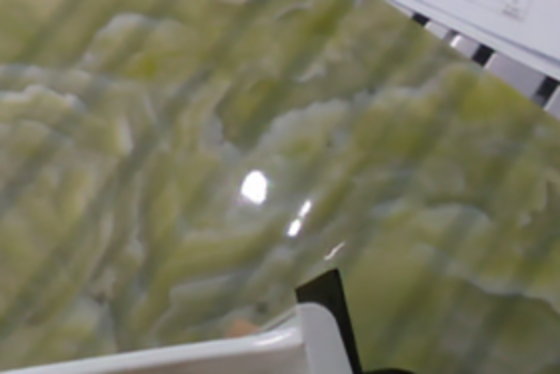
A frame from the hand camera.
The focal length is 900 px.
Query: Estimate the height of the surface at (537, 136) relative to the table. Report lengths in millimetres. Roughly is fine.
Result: It's 0 millimetres up.
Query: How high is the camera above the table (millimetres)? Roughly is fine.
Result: It's 442 millimetres up.
